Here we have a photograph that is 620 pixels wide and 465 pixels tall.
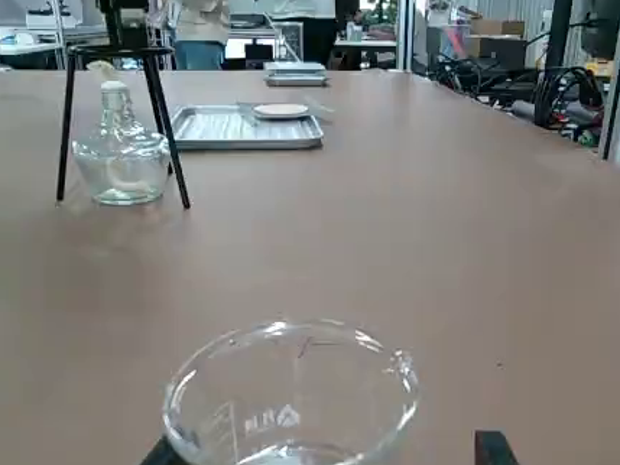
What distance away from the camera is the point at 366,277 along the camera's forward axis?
35.2 centimetres

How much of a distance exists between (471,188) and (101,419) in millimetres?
404

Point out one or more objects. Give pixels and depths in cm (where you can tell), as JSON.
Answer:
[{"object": "beaker", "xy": [291, 459]}, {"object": "alcohol lamp", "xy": [122, 155], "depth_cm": 47.7}, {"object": "tripod", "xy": [67, 127]}]

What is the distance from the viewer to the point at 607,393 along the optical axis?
236mm

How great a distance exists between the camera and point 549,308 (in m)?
0.309

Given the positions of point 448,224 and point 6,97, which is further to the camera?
point 6,97

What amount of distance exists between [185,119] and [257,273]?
0.539 m

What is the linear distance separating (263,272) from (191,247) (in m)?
0.069

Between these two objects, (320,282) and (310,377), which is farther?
(320,282)

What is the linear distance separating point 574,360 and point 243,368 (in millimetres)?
184

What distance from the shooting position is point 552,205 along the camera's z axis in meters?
0.485

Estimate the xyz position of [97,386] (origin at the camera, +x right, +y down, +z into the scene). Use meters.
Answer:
(-0.092, 0.068, 0.253)

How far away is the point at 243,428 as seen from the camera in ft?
0.520

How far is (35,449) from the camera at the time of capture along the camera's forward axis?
21.7 cm

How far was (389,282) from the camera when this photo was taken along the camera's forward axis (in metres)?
0.345

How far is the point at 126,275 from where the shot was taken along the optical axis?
1.184ft

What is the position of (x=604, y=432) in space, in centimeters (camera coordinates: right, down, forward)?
(11.9, 8.1, 21.2)

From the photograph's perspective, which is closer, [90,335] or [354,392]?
[354,392]
